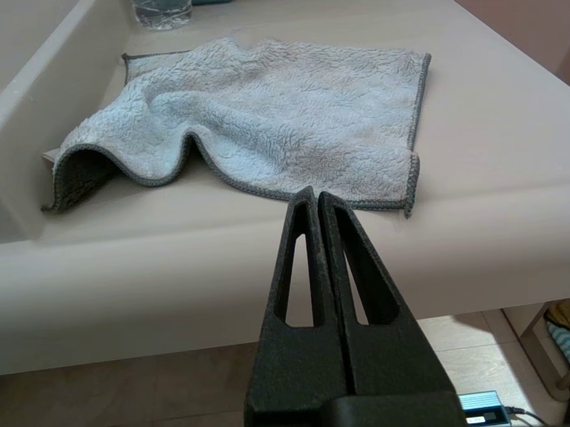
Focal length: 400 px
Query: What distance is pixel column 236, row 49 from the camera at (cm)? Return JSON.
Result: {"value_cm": 33.4}
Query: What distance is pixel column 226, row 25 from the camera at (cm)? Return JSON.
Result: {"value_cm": 43.8}
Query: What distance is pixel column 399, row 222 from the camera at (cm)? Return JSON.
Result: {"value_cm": 21.3}
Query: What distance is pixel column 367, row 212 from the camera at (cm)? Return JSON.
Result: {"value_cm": 21.9}
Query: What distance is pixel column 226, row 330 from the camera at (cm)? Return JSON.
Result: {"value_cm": 22.7}
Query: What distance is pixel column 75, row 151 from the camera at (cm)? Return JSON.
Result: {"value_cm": 22.6}
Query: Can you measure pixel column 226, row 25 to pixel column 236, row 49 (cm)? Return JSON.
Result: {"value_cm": 12.7}
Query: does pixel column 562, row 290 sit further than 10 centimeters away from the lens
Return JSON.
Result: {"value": true}
